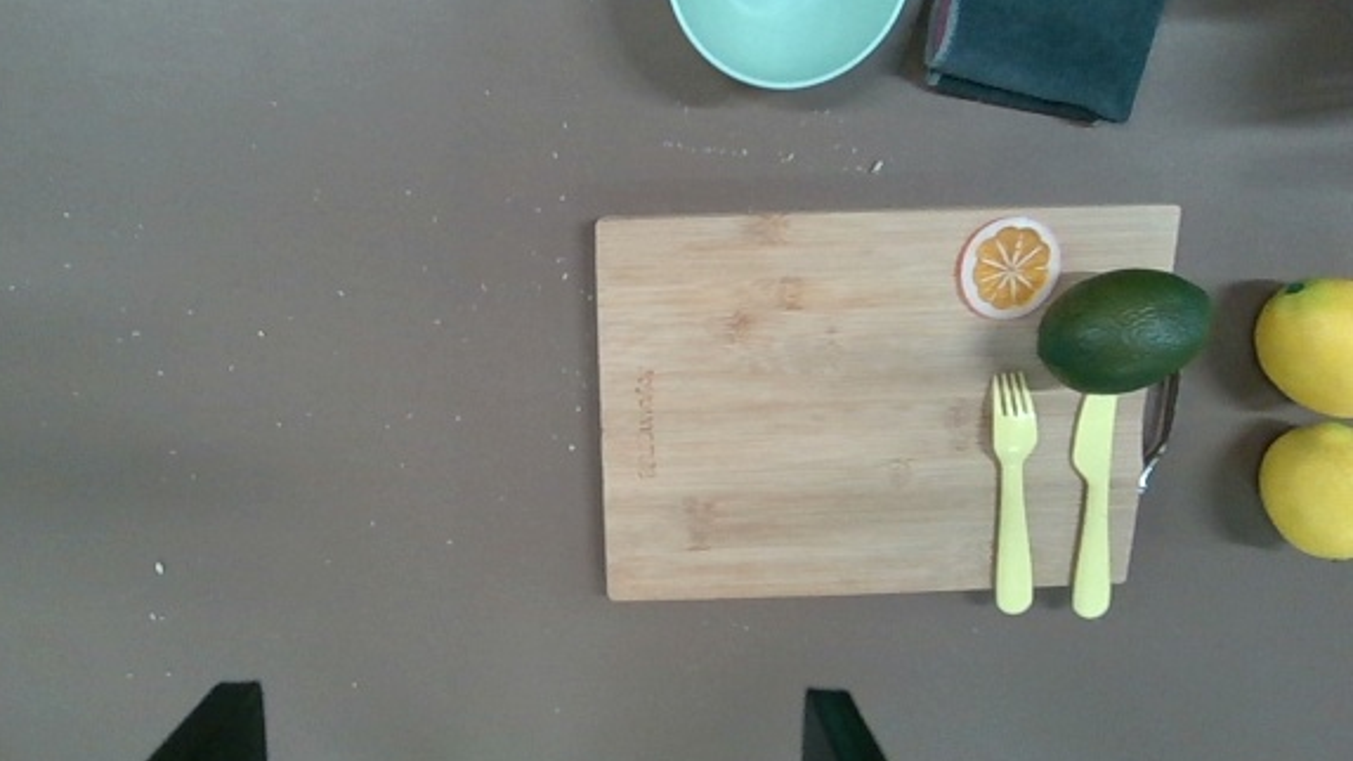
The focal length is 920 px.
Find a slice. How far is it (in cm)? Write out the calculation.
Position in the image: (1009, 261)
Edge pixels: (959, 267), (1059, 267)
Size in pixels = 1059 - 959 = 100 px
Real size ~ 5.6 cm
Depth = focal length * real size / size in pixels = 920 * 5.6 / 100 = 51.5 cm
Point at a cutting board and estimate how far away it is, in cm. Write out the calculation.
Position in the image: (799, 362)
Edge pixels: (887, 212), (896, 588)
Size in pixels = sqrt((896 - 887)**2 + (588 - 212)**2) = 376 px
Real size ~ 23.3 cm
Depth = focal length * real size / size in pixels = 920 * 23.3 / 376 = 57.0 cm
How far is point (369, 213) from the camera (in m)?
0.522
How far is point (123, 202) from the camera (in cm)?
51.9
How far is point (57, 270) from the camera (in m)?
0.530
